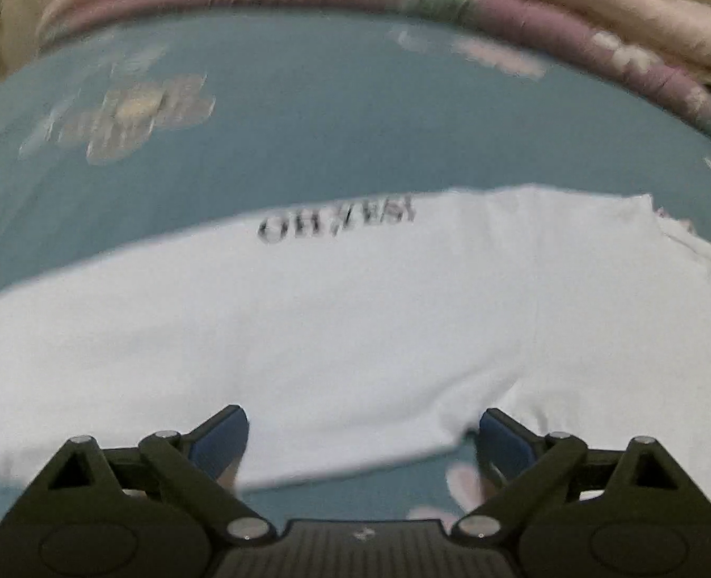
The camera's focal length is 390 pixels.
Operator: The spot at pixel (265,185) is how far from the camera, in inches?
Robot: About 9.4 inches.
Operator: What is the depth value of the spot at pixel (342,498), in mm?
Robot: It's roughly 131 millimeters from the lens.
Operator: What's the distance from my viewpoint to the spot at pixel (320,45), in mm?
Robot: Roughly 438 millimeters from the viewpoint.
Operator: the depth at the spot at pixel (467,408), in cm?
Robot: The camera is 15.3 centimeters from the spot at pixel (467,408).
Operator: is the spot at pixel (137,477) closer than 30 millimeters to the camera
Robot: No.
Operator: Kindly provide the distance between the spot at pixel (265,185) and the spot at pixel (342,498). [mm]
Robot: Somewhere around 185 millimeters.
